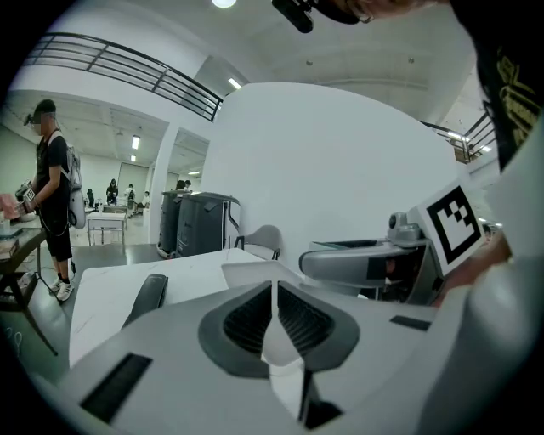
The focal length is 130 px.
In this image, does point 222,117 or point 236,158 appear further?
point 222,117

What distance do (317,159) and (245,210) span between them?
1160 millimetres

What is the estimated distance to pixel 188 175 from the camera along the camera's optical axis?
5831mm

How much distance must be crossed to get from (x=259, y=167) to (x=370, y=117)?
151.6 cm

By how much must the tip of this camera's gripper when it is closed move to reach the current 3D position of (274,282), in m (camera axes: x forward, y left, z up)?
(0.298, 0.001, -0.166)

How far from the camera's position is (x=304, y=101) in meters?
1.393

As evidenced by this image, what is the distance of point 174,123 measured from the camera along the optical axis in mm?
1783

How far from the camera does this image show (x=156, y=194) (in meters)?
1.884

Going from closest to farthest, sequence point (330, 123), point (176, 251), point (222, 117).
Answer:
point (330, 123)
point (176, 251)
point (222, 117)

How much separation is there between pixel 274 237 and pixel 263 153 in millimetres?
1170

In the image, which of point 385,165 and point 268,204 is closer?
point 385,165

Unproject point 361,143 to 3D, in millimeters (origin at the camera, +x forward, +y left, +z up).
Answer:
(1078, -944, 790)

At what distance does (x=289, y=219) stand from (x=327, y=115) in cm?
138.5

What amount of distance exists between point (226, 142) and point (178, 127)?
3.456 ft

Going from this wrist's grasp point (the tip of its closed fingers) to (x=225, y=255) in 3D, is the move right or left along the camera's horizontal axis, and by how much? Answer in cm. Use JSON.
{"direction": "left", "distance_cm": 23.8}

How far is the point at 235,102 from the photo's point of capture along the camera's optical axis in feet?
7.086

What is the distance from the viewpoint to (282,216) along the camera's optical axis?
1.518m

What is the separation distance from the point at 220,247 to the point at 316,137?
1719 millimetres

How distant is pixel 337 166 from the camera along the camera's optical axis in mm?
1212

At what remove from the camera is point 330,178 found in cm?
125.5

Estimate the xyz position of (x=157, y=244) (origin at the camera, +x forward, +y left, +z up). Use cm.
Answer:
(173.3, 194.1, -44.9)

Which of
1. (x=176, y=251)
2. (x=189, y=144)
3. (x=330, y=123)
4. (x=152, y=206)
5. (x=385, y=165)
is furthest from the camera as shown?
(x=189, y=144)

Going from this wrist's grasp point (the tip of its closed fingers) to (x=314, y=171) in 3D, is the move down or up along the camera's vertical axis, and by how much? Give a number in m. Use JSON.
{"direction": "up", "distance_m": 0.574}

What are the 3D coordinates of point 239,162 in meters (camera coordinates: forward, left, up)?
(1.935, 0.526, 0.890)

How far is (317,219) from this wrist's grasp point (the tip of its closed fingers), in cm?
129.5

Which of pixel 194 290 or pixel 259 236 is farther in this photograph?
pixel 259 236

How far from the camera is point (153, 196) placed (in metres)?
1.839
